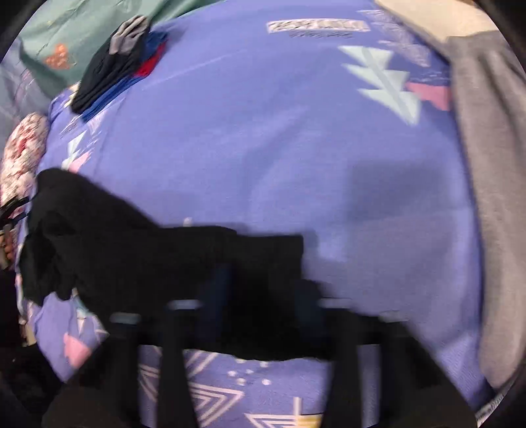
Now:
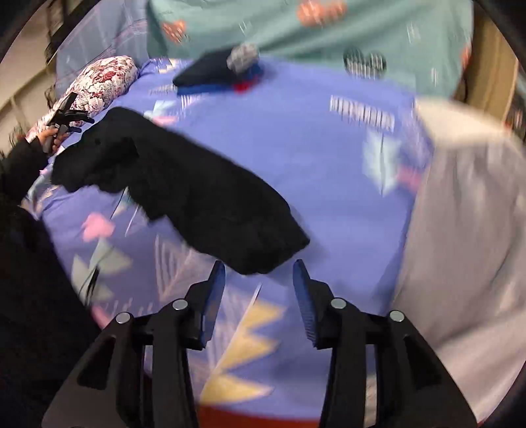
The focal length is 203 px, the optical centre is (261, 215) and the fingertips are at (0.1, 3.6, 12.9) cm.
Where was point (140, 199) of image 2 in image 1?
[89, 301]
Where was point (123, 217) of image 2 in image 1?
[87, 330]
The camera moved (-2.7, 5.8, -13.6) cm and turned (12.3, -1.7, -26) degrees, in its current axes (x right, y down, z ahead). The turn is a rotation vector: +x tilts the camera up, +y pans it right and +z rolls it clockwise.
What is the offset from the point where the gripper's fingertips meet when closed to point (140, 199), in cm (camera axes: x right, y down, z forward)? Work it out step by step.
In image 1: (89, 301)
Lens distortion: too large to triangulate
Depth ≈ 27.1 cm
Right of the camera ≈ -18.5 cm
Down from the camera ≈ -2.5 cm
Offset = (right, down, depth) - fingertips = (-18.5, -2.5, 27.1) - (0.1, 3.6, 12.9) = (-18.6, -6.1, 14.2) cm
Between the fingers? no
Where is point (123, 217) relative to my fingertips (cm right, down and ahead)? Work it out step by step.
In image 1: (87, 330)
Lens distortion: too large to triangulate
Depth ≈ 25.4 cm
Right of the camera ≈ -20.7 cm
Down from the camera ≈ 0.3 cm
Offset = (right, down, depth) - fingertips = (-20.7, 0.3, 25.4) - (0.1, 3.6, 12.9) = (-20.8, -3.3, 12.5) cm
Between the fingers? no
